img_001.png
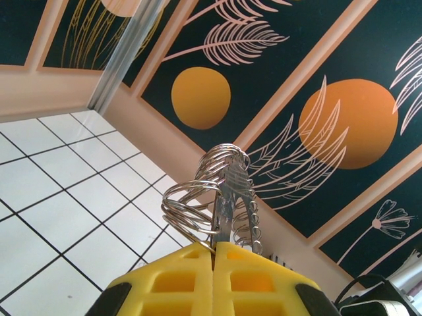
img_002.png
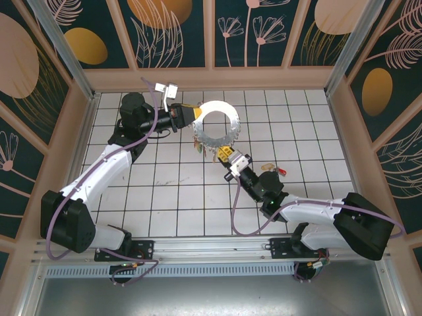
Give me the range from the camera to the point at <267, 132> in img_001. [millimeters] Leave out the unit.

720

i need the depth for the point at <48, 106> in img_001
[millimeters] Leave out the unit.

661

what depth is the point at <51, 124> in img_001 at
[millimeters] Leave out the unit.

622

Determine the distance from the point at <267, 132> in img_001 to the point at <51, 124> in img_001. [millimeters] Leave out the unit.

548

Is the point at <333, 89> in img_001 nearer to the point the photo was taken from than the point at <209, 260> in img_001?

no

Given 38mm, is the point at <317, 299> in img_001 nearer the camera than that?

no

